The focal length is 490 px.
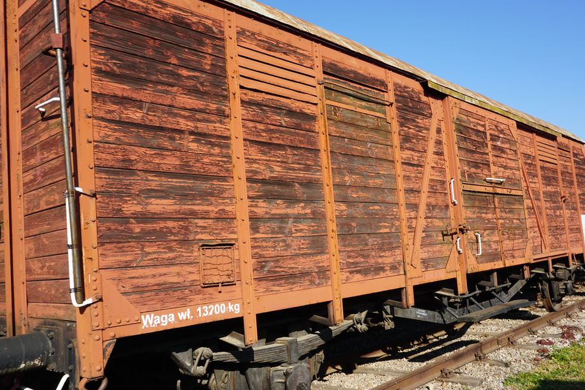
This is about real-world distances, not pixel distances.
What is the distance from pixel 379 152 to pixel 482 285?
3472mm

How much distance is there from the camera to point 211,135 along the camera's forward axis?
4.11m

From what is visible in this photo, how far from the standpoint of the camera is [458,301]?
24.2 ft

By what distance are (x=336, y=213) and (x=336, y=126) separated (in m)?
0.99

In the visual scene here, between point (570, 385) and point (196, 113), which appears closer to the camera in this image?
point (196, 113)

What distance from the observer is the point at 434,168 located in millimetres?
6861

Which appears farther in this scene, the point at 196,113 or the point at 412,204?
the point at 412,204

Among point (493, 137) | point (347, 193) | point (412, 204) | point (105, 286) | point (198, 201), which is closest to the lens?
point (105, 286)

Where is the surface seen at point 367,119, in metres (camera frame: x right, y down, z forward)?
(0.90, -0.91, 5.90)

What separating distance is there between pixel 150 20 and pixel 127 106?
770mm

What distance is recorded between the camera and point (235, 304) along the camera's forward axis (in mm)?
4057

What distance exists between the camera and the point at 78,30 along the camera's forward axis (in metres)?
3.44

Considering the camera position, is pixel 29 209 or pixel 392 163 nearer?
pixel 29 209

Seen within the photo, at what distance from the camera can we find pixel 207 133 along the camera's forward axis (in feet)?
13.4

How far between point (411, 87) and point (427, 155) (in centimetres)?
97

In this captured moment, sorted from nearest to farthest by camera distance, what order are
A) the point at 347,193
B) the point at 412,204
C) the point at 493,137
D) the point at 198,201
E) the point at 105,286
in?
the point at 105,286
the point at 198,201
the point at 347,193
the point at 412,204
the point at 493,137

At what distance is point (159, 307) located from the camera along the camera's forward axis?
11.7 feet

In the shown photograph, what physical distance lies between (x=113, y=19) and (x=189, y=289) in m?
2.08

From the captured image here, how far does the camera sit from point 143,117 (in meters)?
3.70

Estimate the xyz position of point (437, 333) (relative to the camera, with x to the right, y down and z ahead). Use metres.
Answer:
(2.68, 2.56, 8.96)

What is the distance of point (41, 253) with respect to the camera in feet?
12.3

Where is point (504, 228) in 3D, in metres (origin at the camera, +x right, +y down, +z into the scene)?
(3.63, 0.57, 8.30)

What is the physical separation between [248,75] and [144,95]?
1.13m
